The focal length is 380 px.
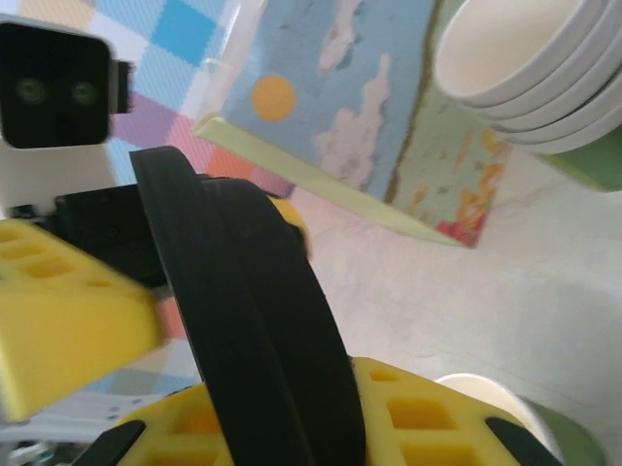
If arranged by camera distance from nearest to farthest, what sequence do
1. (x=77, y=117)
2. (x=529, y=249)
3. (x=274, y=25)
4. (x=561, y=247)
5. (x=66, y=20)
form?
(x=77, y=117)
(x=274, y=25)
(x=561, y=247)
(x=529, y=249)
(x=66, y=20)

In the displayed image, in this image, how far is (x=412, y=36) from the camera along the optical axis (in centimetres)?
30.2

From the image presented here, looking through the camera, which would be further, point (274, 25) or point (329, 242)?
point (329, 242)

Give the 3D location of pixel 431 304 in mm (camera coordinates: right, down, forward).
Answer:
(129, 72, 391)

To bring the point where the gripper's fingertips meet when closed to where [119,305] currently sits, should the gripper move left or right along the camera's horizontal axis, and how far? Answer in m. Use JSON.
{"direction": "left", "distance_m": 0.047}

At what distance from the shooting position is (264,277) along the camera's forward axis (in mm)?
68

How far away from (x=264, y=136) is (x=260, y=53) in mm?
53

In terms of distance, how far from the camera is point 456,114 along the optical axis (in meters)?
0.33

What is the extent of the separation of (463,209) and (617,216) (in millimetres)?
114

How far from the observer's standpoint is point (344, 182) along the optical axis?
29.9cm

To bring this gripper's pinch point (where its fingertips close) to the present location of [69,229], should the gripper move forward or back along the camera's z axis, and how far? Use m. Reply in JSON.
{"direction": "forward", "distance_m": 0.060}

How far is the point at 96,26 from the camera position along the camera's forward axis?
604 mm

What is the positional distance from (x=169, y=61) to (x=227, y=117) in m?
0.51

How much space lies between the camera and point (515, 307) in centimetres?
31.9

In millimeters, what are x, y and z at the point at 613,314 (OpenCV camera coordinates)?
(213, 55, 262)

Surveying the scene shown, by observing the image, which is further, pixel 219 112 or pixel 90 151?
pixel 219 112

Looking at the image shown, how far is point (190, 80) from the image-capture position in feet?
2.25

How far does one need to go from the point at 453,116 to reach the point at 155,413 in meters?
0.34

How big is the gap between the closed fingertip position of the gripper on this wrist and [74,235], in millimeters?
118

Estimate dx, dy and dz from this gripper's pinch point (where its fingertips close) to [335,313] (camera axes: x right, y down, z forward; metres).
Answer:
(0.038, 0.072, 0.425)

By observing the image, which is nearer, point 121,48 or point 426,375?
point 426,375

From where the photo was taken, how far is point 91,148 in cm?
16.8

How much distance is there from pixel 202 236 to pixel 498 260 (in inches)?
13.51

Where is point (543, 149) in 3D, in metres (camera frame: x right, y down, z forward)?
(0.147, -0.052, 0.235)

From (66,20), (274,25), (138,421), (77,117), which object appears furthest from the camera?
(66,20)

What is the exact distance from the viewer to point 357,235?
0.54 meters

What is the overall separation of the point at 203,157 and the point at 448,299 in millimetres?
535
